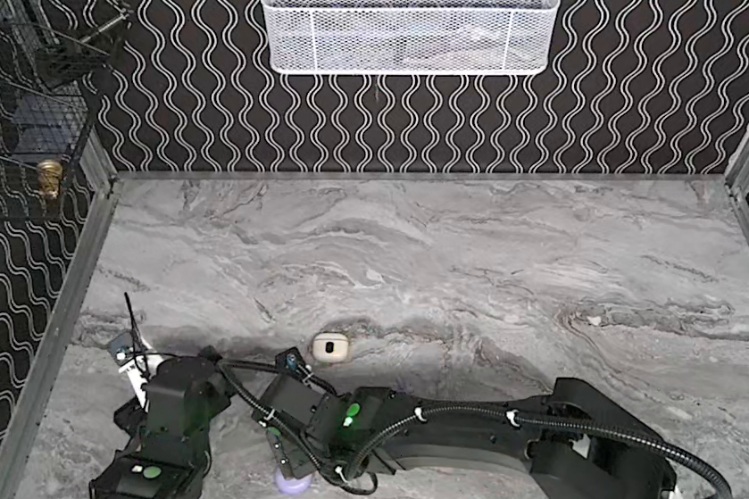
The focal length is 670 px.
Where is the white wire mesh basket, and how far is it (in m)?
(464, 24), 0.967 m
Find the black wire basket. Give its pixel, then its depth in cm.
(3, 117), 95.2 cm
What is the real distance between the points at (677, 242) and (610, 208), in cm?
12.5
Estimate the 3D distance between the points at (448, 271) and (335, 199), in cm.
25.4
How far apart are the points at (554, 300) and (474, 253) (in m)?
0.154
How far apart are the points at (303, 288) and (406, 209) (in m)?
0.242
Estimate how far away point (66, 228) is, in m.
1.140
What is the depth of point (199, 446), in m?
0.681
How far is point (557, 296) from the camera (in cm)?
106.8
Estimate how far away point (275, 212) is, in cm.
119.1
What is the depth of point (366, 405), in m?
0.675
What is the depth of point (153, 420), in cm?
65.1
